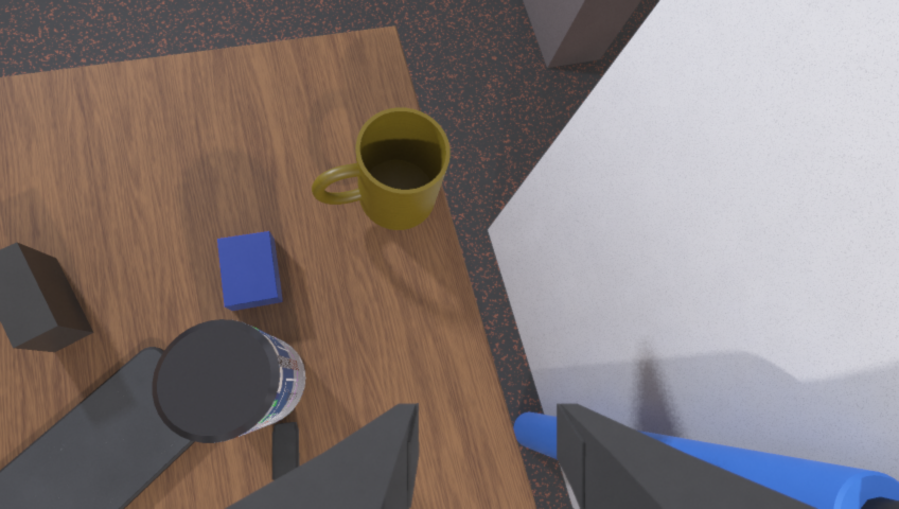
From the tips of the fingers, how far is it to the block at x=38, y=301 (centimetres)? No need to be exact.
about 35 centimetres
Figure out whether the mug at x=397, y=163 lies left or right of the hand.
left
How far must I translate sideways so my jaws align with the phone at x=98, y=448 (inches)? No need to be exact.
left: 10 inches
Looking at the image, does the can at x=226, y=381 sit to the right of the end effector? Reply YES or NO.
NO
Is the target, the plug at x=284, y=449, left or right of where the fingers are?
left
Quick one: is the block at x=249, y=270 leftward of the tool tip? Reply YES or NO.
YES
